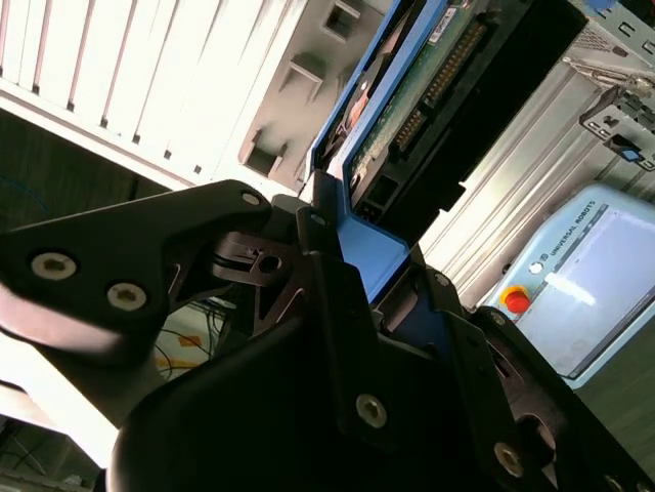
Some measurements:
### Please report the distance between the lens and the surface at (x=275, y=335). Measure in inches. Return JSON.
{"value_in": 3.2}

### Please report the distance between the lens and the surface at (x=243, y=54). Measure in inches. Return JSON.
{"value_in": 17.2}

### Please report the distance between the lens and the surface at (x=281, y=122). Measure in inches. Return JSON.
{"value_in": 18.3}

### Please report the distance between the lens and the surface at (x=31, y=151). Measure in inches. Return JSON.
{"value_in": 53.1}

